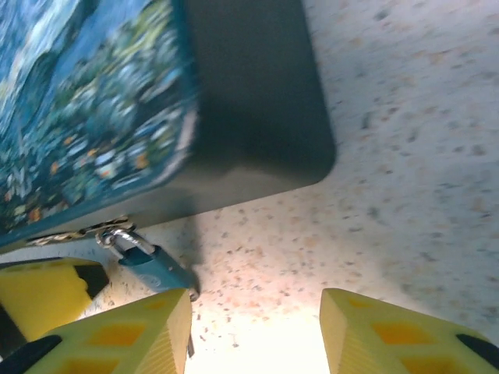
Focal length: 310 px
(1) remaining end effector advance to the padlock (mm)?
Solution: The padlock: 34mm.
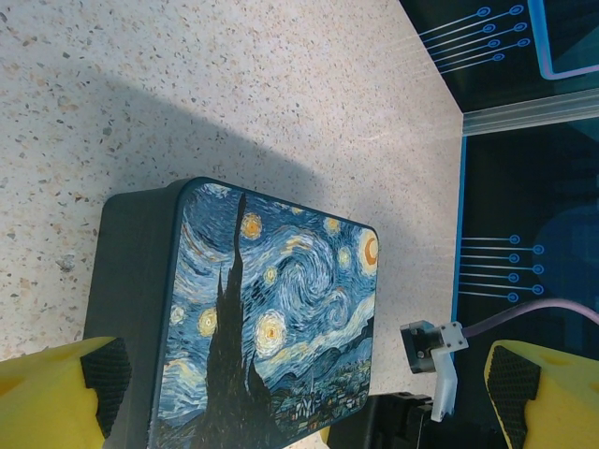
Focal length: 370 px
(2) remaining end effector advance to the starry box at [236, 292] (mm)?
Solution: The starry box: 64mm.
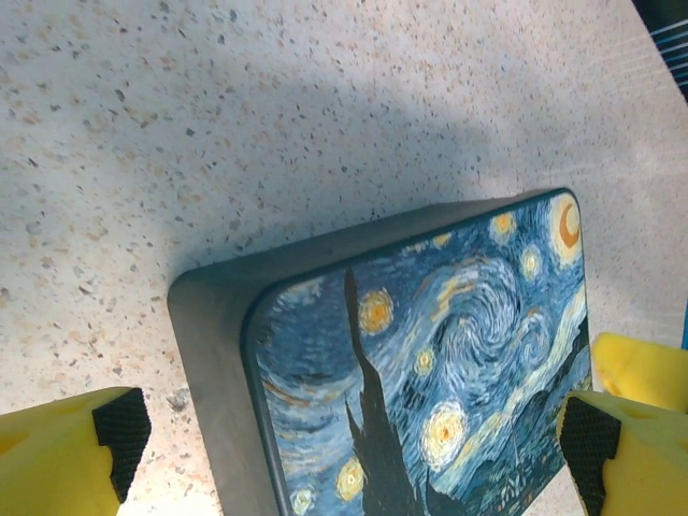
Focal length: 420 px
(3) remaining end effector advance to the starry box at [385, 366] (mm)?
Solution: The starry box: 27mm.
